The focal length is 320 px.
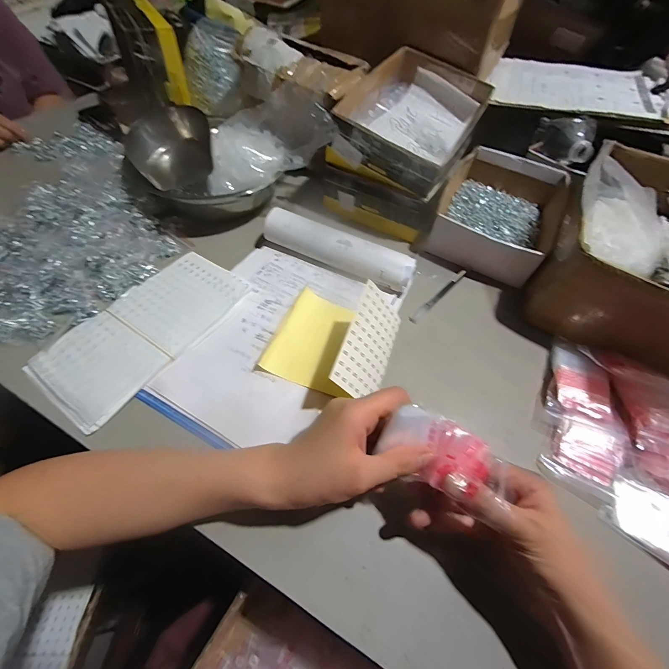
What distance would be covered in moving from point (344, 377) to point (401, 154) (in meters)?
0.32

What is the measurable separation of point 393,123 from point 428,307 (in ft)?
1.05

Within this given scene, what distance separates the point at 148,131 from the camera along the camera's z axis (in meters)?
0.52

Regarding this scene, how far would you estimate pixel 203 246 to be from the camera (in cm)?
49.7

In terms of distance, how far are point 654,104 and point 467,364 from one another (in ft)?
2.04

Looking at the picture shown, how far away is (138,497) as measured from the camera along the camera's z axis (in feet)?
0.82

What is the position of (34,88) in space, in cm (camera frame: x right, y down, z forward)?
(-71.7, -58.8, 76.9)

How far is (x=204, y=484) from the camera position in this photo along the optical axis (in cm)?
25.6

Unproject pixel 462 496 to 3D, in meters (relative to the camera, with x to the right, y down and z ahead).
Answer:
(0.094, 0.119, 0.237)

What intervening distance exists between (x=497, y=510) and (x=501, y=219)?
1.566 feet

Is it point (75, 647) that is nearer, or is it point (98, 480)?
point (98, 480)

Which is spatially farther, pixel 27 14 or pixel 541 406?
pixel 27 14

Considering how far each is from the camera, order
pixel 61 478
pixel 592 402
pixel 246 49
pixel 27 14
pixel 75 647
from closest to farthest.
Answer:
pixel 61 478 < pixel 592 402 < pixel 75 647 < pixel 246 49 < pixel 27 14

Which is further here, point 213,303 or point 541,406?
point 213,303

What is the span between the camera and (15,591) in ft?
0.70

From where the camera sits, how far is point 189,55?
0.65 m

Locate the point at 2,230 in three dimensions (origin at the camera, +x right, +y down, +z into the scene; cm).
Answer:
(-45.7, -14.4, 44.3)

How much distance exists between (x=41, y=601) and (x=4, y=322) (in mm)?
412

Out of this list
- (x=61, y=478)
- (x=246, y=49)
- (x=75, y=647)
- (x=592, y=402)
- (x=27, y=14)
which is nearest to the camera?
(x=61, y=478)

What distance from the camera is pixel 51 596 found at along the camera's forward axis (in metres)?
0.47

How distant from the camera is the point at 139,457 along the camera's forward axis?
0.27 meters

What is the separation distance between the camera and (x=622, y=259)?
1.232 ft

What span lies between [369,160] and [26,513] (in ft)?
1.74
